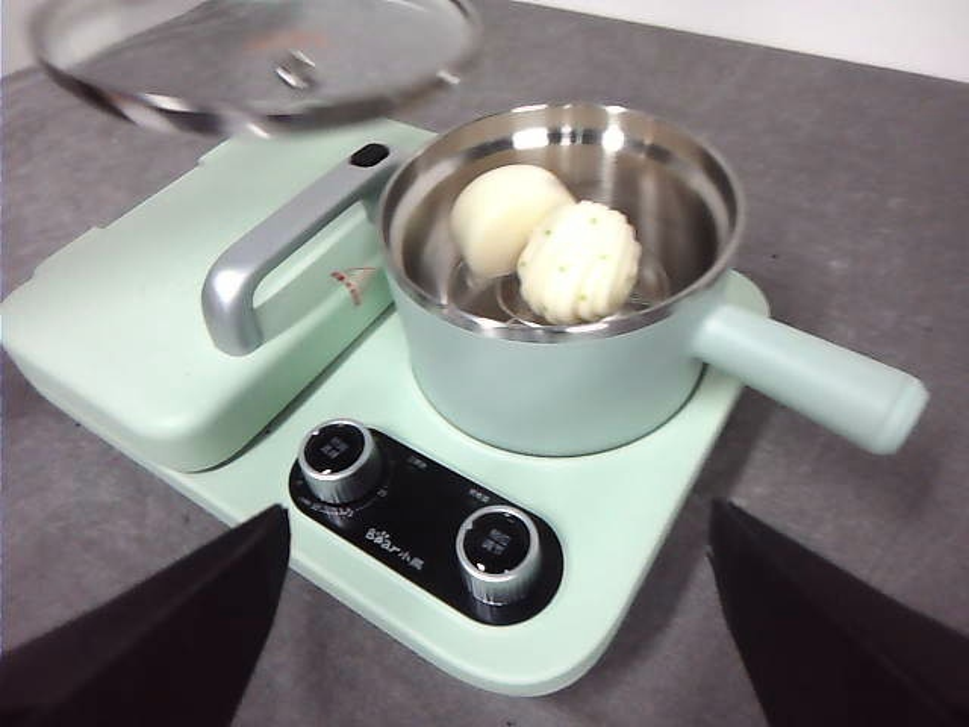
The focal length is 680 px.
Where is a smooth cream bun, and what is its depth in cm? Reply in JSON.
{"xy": [507, 215], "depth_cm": 32.4}
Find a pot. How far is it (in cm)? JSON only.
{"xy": [577, 379], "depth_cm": 27.3}
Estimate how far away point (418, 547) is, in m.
0.29
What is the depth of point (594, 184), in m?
0.35
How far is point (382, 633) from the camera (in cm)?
32.4
